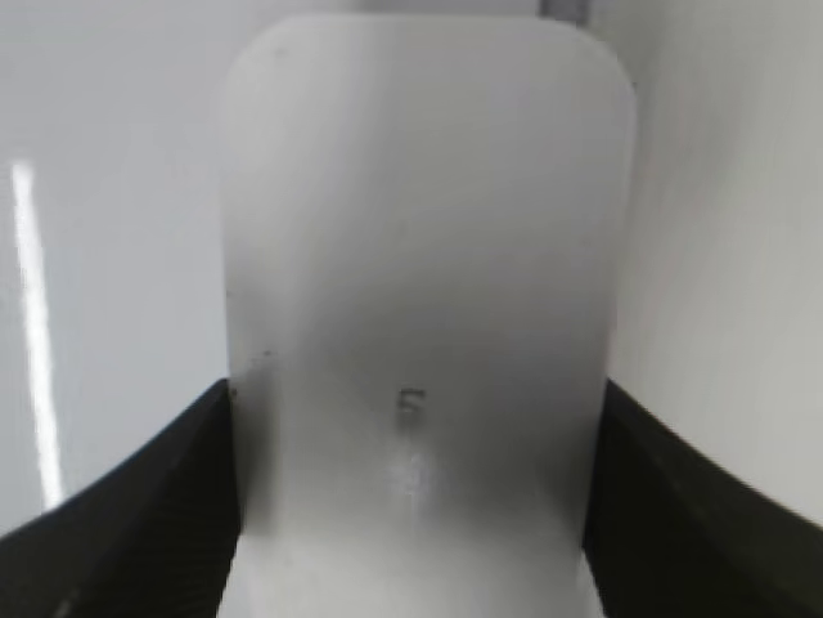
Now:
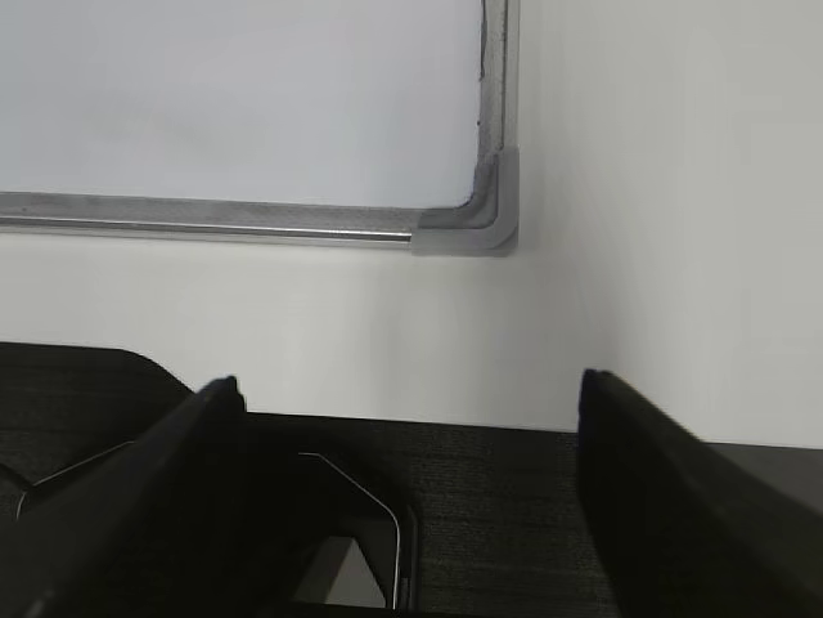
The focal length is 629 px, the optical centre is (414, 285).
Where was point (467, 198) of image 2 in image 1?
out of view
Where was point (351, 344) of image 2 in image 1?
out of view
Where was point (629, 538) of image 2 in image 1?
on the gripper
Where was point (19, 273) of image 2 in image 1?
out of view
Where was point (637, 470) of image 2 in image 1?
on the gripper
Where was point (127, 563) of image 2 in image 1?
on the gripper
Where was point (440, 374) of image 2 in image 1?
out of view
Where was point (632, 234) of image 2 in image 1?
out of view
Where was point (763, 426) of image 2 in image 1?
out of view
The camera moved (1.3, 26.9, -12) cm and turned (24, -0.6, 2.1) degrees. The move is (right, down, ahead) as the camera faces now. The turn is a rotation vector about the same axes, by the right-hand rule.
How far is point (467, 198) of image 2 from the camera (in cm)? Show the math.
Match in image 1: out of view, so can't triangulate
Depth by eye ≈ 28.9 cm
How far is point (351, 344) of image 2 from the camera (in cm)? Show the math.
Match in image 1: out of view, so can't triangulate
Depth by eye ≈ 28.8 cm
